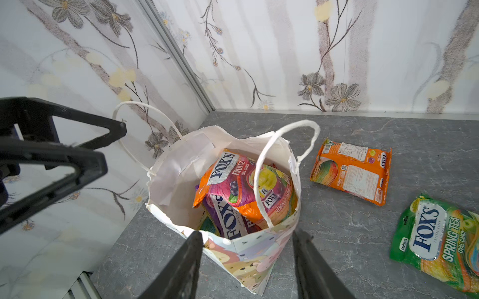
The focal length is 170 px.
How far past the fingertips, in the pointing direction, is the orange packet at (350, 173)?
25.8 centimeters.
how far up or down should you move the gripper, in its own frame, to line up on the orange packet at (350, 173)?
Down by 14.7 centimeters.
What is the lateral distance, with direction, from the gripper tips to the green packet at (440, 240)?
Right by 31.6 centimeters.
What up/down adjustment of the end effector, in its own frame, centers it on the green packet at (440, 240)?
Down by 16.7 centimeters.
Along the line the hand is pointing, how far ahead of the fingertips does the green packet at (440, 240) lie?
11.2 centimeters.
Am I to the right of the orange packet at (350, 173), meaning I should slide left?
No.
